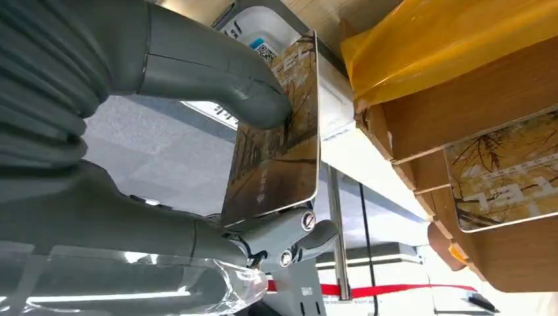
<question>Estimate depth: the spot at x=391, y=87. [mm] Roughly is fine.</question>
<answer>approximately 125 mm</answer>
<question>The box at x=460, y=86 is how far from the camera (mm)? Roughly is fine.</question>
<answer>approximately 131 mm</answer>
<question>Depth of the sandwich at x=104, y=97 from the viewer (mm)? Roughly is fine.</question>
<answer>sandwich not found</answer>
